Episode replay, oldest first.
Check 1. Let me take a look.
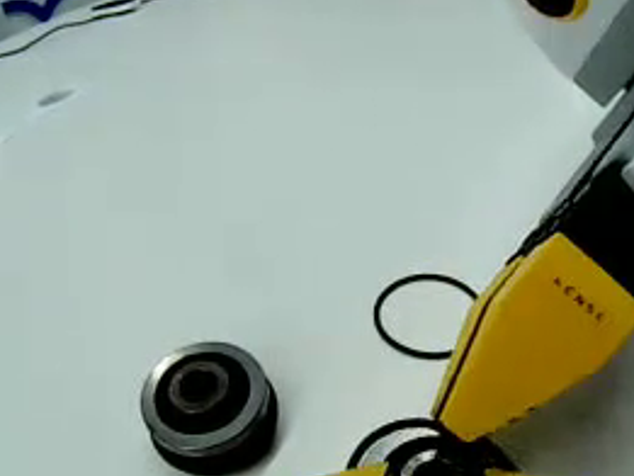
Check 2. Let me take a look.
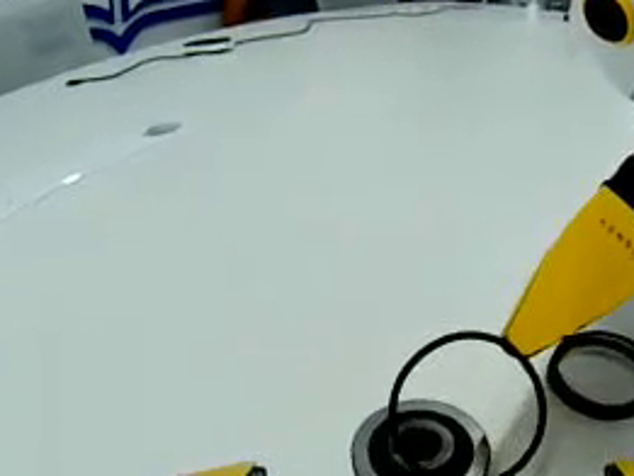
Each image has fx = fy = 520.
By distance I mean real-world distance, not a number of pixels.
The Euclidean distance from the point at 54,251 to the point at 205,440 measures 192 mm.
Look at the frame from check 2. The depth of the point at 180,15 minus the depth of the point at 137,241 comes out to 2030 mm.
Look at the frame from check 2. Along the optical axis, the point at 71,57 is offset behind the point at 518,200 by 659 mm.
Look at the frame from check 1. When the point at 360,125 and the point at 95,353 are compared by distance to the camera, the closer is the point at 95,353.
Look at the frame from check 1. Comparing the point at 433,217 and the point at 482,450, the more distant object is the point at 433,217.
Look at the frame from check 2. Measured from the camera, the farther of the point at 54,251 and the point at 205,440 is the point at 54,251.
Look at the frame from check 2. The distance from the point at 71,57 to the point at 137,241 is 878 mm.
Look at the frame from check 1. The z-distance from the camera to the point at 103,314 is 210 mm.
